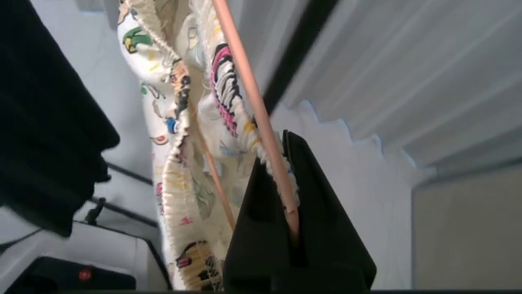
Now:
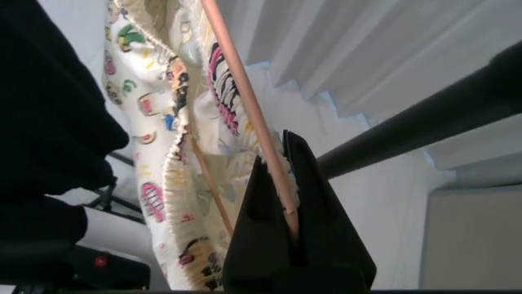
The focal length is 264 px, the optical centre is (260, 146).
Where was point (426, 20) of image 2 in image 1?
[383, 21]
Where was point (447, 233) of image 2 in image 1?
[432, 224]
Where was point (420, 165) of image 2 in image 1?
[401, 163]
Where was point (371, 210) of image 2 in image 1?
[358, 207]
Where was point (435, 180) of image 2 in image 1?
[417, 177]
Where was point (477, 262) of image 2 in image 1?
[462, 247]
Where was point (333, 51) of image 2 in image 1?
[307, 58]
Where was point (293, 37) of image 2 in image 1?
[270, 47]
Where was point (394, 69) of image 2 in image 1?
[363, 69]
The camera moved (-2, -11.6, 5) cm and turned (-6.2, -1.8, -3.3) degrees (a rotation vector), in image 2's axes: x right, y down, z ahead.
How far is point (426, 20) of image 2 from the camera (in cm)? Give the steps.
Same point in image 1: (383, 21)
Lens distortion: small
Corrected for the turn = (383, 21) rotated by (6.2, 1.8, 3.3) degrees = (409, -10)
Disparity in y = -10 - 20 = -30 px
Pixels from centre = -10 - 146 = -156 px
Depth = (focal length * move down - pixels from centre * move ahead) / disparity = (264 * (-11.6) - (-156) * 5) / (-30) = (-3062.4 - (-780)) / (-30) = -2282.4 / (-30) = 76.1 cm
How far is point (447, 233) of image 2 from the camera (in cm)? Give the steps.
Same point in image 1: (432, 224)
Lens distortion: small
Corrected for the turn = (432, 224) rotated by (6.2, 1.8, 3.3) degrees = (435, 205)
Disparity in y = 205 - 233 = -28 px
Pixels from centre = 205 - 146 = 59 px
Depth = (focal length * move down - pixels from centre * move ahead) / disparity = (264 * (-11.6) - 59 * 5) / (-28) = (-3062.4 - 295) / (-28) = -3357.4 / (-28) = 119.9 cm
